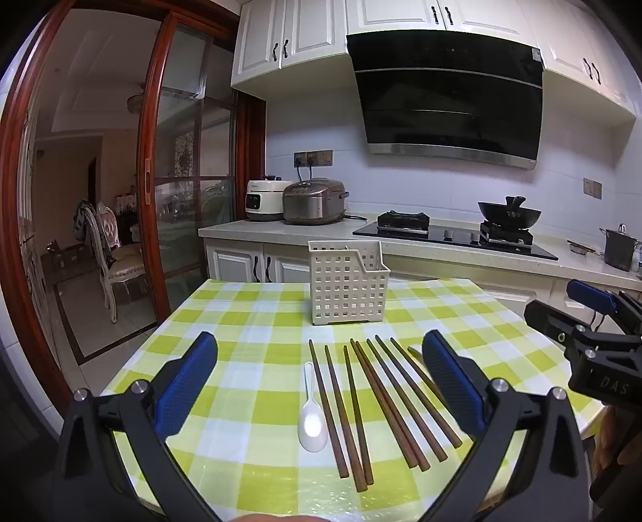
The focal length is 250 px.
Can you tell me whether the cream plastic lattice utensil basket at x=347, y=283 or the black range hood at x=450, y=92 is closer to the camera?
the cream plastic lattice utensil basket
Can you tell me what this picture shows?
A kitchen with a checked tablecloth in front holding chopsticks, a white spoon and a lattice basket, with a stove, cookers and white cabinets behind and gripper arms reaching in from the edges.
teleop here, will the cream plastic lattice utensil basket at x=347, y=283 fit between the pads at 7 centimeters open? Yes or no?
no
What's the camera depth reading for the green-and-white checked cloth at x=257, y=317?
~49.1 centimeters
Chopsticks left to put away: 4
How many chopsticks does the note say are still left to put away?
4 chopsticks
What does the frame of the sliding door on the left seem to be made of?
Reddish-brown wood
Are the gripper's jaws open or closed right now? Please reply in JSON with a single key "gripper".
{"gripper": "open"}
